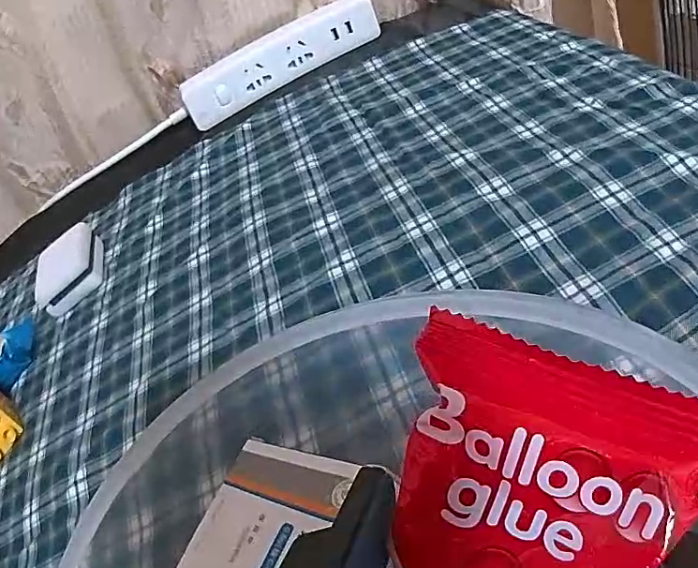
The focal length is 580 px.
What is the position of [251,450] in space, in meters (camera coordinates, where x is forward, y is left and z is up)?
(0.168, 0.031, -0.048)

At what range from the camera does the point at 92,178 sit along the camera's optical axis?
528 mm

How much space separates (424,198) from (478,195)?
2.7 cm

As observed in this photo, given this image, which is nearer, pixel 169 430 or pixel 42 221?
pixel 169 430

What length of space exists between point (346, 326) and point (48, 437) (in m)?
0.201

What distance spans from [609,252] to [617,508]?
147 mm

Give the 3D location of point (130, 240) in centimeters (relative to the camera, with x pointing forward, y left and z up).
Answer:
(39.6, 15.9, 3.3)

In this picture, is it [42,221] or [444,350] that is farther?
[42,221]

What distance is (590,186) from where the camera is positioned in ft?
0.760

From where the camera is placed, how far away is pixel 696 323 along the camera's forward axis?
0.535ft

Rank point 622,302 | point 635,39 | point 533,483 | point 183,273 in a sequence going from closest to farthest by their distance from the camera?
point 533,483
point 622,302
point 183,273
point 635,39

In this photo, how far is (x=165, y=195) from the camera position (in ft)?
1.396

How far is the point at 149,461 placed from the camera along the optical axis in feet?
0.599

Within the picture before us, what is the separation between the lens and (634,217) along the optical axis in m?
0.209

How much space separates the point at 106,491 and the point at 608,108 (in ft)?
0.957

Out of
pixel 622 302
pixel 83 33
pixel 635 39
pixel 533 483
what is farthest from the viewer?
pixel 635 39

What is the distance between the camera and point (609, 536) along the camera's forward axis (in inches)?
2.94

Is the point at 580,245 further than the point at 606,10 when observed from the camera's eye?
No

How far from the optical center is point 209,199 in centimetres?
38.3

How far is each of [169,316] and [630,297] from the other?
8.95 inches

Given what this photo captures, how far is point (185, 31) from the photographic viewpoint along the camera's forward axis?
483 millimetres

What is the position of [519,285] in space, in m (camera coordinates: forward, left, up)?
(0.210, -0.064, 0.000)

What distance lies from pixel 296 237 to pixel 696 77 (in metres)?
0.461
